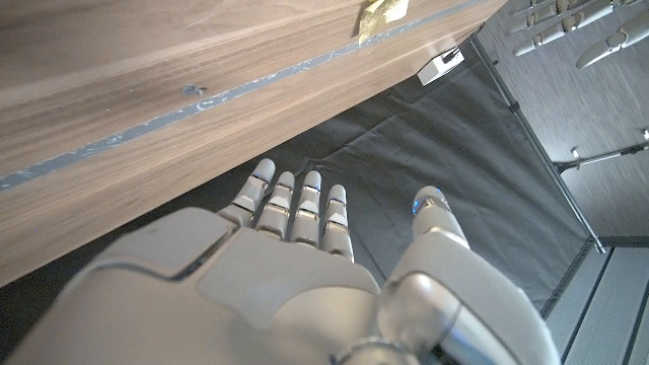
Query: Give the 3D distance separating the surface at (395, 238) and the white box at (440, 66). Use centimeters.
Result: 49.9 cm
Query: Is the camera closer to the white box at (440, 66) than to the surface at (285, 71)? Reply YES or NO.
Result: NO
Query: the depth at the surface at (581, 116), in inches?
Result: 57.0 in
